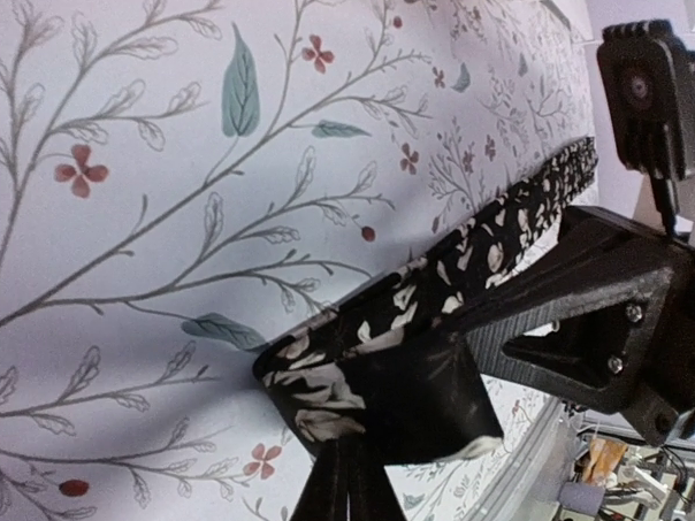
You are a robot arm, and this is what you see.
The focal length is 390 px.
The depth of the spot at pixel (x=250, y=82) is 4.1 in.
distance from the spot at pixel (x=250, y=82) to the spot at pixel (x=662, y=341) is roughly 6.4 in
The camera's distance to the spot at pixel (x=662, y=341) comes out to 4.2 in.
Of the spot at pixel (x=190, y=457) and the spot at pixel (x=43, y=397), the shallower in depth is the spot at pixel (x=43, y=397).
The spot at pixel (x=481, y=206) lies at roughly 8.7 in from the camera.
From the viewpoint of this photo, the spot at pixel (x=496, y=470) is 11.8 in away.
